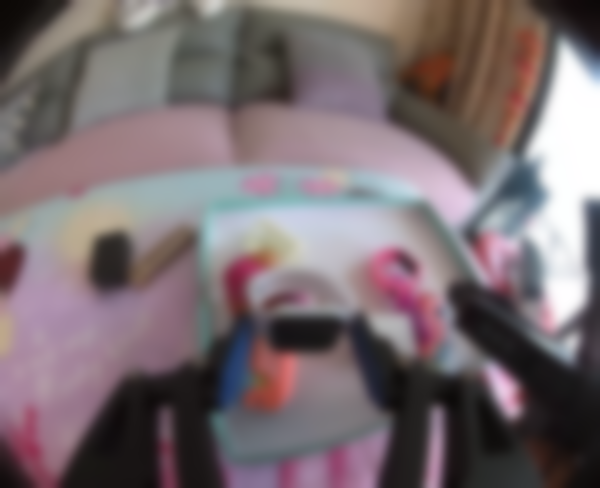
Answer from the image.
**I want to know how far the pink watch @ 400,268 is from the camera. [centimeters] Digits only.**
24.3

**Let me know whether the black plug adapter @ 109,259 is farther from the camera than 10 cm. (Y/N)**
Y.

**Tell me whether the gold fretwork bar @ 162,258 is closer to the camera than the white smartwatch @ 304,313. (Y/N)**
N.

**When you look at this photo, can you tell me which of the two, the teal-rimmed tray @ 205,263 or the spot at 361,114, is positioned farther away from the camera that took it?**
spot at 361,114

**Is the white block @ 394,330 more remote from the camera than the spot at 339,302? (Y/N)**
Y.

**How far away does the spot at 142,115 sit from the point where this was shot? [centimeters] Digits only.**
46.9

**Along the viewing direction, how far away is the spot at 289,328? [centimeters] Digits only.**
10.4

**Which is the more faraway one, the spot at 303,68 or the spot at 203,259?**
spot at 303,68

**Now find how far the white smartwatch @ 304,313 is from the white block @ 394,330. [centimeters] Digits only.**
10.0

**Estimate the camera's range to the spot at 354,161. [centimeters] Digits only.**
46.0

